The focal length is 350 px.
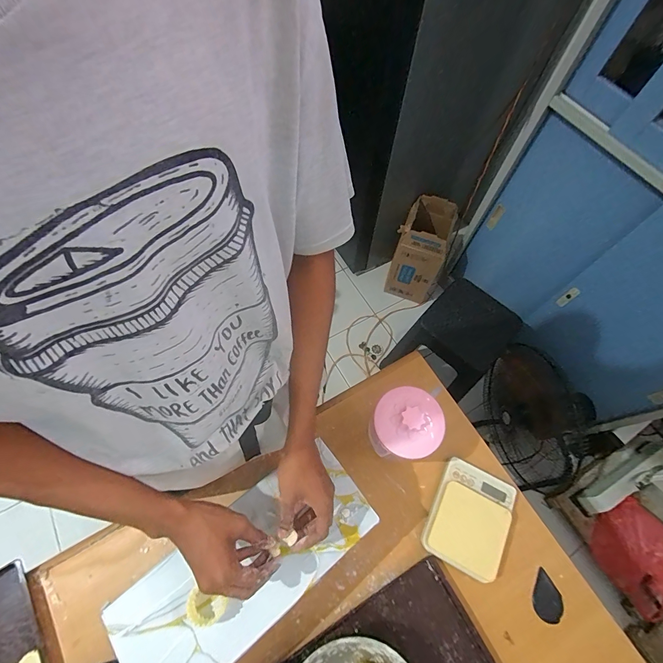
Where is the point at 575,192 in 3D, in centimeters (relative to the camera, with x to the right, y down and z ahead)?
(72.1, -41.0, 102.1)

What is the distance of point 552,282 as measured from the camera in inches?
47.89

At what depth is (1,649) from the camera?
0.548 m

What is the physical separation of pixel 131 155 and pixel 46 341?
0.423 ft

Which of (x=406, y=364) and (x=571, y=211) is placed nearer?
(x=406, y=364)

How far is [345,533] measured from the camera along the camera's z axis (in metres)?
0.516

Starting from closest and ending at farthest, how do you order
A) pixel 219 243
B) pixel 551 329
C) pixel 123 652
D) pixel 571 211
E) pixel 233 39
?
pixel 233 39
pixel 219 243
pixel 123 652
pixel 571 211
pixel 551 329

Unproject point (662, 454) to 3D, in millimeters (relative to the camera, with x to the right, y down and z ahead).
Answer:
(1299, 482, 1354)

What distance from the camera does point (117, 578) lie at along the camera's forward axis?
604 mm

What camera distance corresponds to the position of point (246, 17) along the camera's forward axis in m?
0.191

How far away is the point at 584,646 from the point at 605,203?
3.349 ft

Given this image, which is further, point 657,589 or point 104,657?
point 657,589

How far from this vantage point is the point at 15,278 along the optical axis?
7.13 inches

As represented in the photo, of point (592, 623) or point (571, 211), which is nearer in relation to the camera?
point (592, 623)

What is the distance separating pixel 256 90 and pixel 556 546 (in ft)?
2.757

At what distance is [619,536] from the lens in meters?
1.226

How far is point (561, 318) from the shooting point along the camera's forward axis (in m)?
1.230

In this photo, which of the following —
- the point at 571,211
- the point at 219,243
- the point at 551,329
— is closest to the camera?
the point at 219,243

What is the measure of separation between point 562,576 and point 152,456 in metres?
0.728

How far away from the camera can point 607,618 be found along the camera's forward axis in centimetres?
59.2

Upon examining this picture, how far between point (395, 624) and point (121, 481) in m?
0.515

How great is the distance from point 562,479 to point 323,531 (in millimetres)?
1044

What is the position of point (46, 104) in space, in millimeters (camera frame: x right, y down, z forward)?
(-118, -94, 142)
